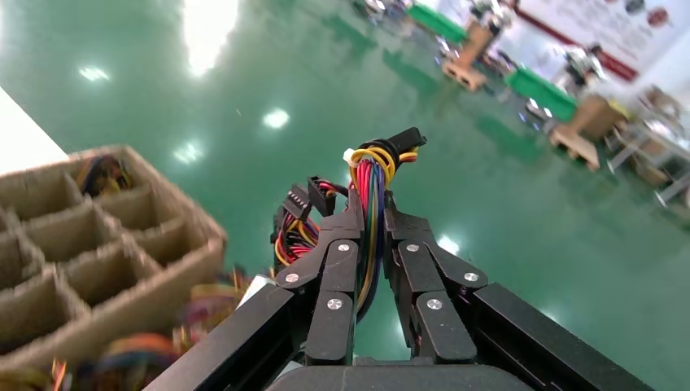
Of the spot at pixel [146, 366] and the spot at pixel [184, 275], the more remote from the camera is the spot at pixel [184, 275].
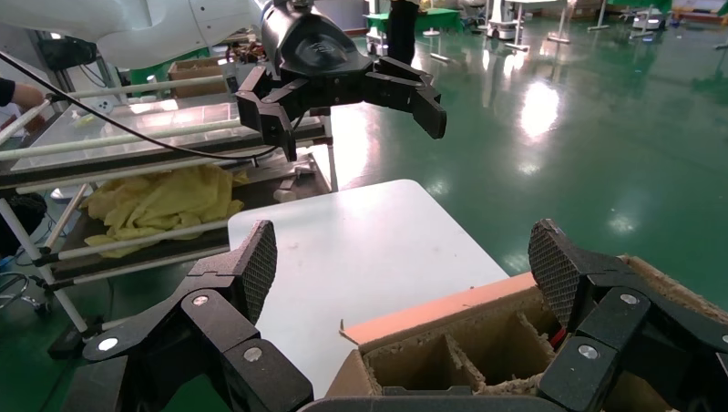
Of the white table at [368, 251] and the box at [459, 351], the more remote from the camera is the white table.
